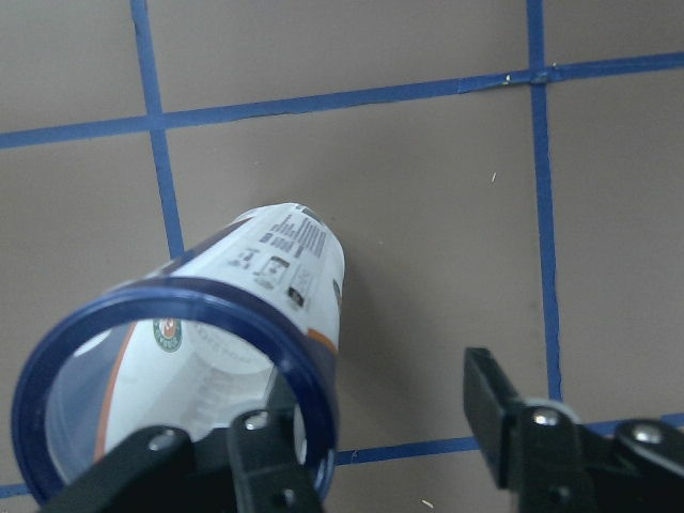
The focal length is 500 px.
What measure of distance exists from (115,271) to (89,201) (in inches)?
1.90

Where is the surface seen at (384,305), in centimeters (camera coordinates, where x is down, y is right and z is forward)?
(3.3, 2.2, 32.9)

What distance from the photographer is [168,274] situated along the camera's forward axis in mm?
140

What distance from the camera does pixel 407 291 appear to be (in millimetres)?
328

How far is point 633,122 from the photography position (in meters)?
0.32

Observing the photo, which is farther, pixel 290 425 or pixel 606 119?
pixel 606 119

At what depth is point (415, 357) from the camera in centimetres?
33.4

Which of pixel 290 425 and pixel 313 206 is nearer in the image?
pixel 290 425

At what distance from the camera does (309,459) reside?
0.13 metres

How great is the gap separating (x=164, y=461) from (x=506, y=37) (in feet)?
1.00

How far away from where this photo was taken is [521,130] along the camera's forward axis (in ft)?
1.04

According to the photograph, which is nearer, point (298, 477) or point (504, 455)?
point (298, 477)

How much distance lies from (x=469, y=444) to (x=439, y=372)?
0.180 feet

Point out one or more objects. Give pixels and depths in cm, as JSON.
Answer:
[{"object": "tennis ball bucket", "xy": [276, 257], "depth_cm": 16.6}]

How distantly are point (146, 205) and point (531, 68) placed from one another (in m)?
0.26

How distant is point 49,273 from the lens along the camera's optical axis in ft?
1.08

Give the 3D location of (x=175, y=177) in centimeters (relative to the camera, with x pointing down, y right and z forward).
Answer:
(-4.9, -11.2, 32.0)

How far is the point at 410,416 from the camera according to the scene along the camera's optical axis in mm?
338
